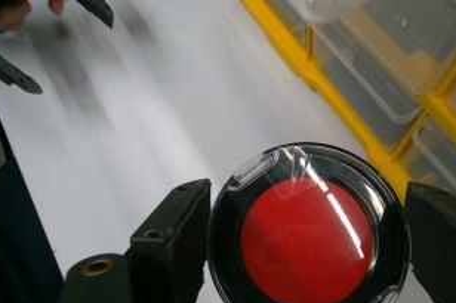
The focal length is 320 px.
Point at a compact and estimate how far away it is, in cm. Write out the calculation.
Pixel: (308, 240)
Edges: (208, 245), (409, 245)
Apparent size = 409 − 208 = 201 px
True size ≈ 5.0 cm
Depth = focal length × true size / apparent size = 320 × 5.0 / 201 = 8.0 cm
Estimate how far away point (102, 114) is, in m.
0.33
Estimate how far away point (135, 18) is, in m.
0.36
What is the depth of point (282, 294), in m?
0.08
